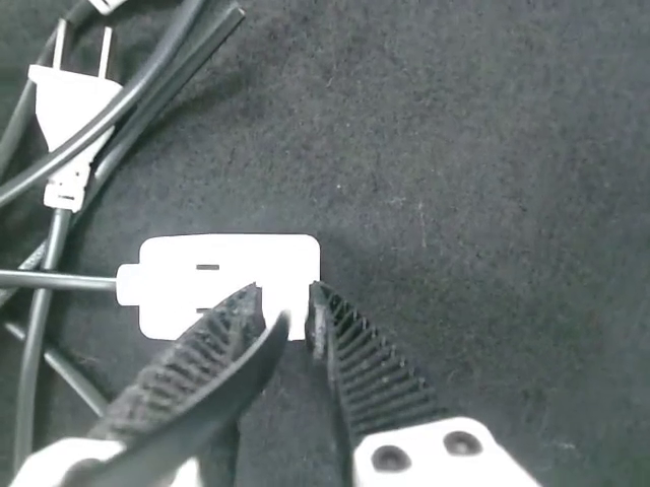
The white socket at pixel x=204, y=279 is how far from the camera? About 4.7 inches
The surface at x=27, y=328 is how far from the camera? About 5.1 inches
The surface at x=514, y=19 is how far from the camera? About 5.4 inches
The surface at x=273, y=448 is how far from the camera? About 5.6 inches
